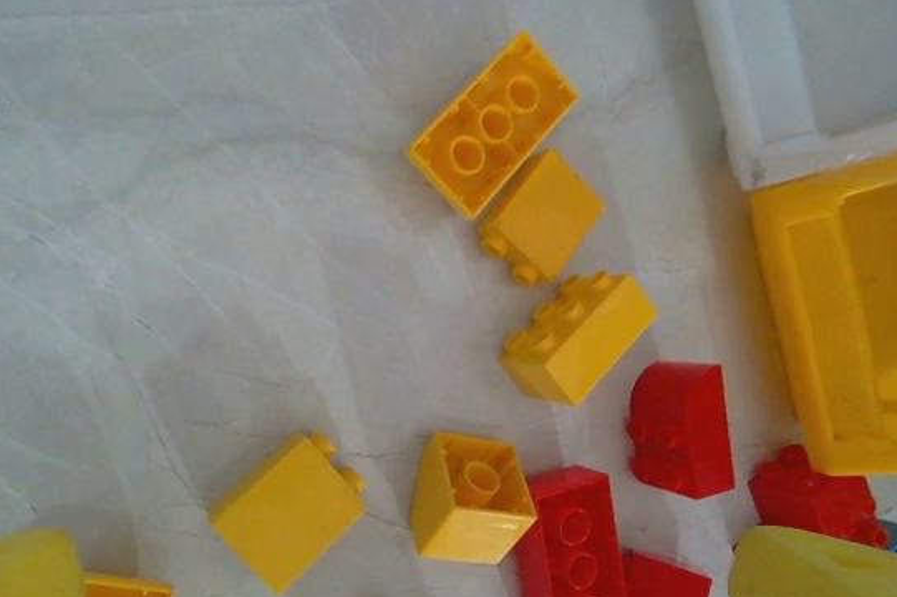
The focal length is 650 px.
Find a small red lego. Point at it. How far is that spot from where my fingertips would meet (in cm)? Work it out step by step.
Where the fingertips would meet: pixel (405, 561), depth ≈ 9.3 cm
Small red lego: pixel (677, 425), depth ≈ 24.0 cm
Ahead = object depth - fingertip depth = 24.0 - 9.3 = 14.7 cm
Right of the fingertips ≈ 10.2 cm
Down from the fingertips ≈ 0.5 cm
Total distance = √(ahead² + right² + down²) = √(14.7² + 10.2² + 0.5²) = 17.9 cm
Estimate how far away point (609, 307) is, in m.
0.22
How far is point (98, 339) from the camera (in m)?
0.20
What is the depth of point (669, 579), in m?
0.24
